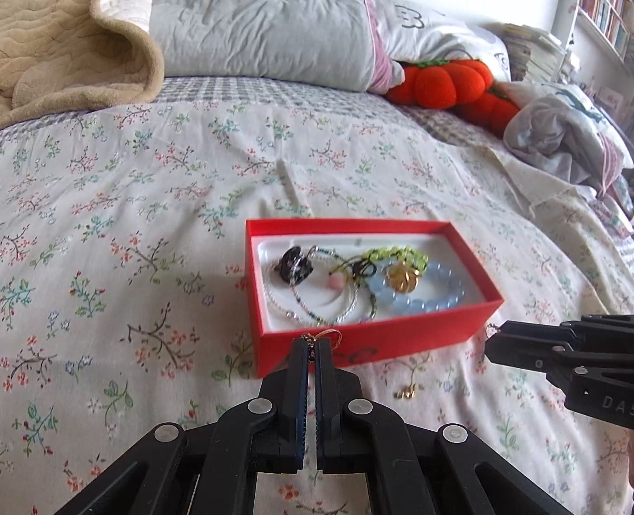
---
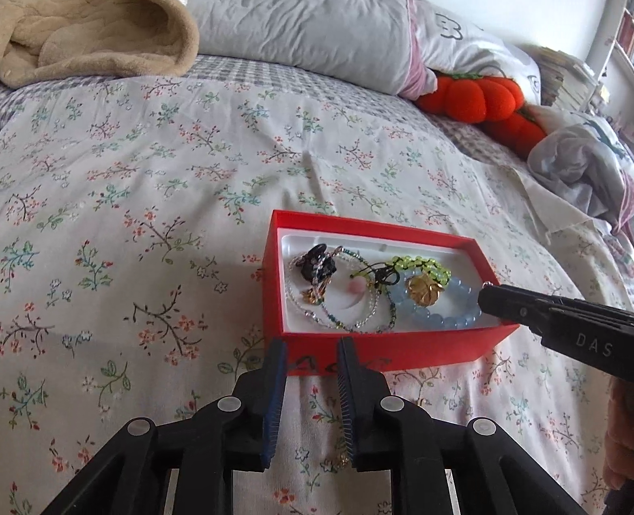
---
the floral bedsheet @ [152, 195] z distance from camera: 25.2 cm.
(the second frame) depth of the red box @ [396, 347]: 16.2 cm.
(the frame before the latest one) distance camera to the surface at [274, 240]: 21.3 cm.
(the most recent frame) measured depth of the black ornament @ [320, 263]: 18.5 cm.
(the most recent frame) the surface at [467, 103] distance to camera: 66.0 cm.
